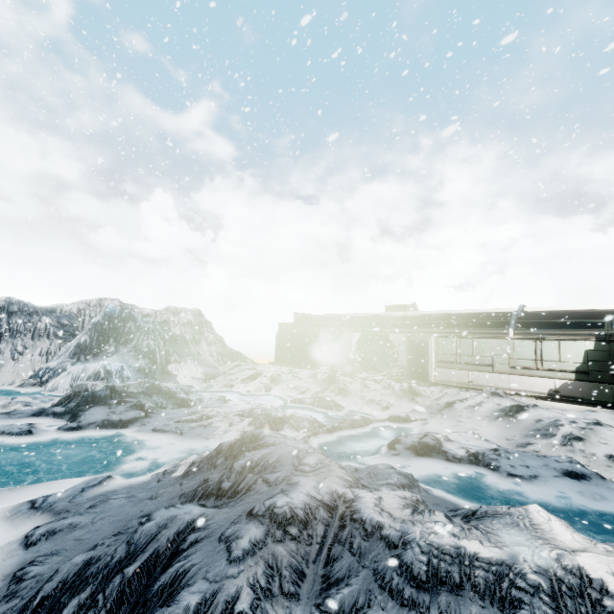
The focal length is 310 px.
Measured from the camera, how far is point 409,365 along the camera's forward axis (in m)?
18.8

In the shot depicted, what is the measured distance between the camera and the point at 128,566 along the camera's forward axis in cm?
306

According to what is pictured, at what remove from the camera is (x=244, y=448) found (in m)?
5.39

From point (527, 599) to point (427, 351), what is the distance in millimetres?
17004

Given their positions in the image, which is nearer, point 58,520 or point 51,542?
point 51,542

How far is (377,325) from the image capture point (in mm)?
27125

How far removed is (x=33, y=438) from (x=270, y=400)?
10259 millimetres

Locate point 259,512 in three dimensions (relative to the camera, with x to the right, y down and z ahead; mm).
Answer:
(-515, 2234, 3332)

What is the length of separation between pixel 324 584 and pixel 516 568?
161 centimetres

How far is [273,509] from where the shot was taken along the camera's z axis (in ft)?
10.9

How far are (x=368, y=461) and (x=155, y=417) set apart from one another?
7.79 metres

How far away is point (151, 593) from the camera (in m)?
2.70

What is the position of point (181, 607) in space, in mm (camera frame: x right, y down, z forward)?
(-1017, 2443, 2494)

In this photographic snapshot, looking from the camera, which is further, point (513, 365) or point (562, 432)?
point (513, 365)

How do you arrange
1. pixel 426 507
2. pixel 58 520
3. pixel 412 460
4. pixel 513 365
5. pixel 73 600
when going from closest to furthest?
pixel 73 600 < pixel 426 507 < pixel 58 520 < pixel 412 460 < pixel 513 365

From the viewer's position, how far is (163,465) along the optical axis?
7836 millimetres

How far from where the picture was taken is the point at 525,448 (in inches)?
378

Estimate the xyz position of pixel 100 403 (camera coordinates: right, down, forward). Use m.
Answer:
(-7.84, 3.66, 11.64)

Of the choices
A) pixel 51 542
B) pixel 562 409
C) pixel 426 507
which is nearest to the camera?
pixel 426 507

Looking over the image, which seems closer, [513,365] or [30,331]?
[513,365]

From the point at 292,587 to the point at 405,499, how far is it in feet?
6.27

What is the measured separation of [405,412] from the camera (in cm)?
1404

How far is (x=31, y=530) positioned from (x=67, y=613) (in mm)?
2902
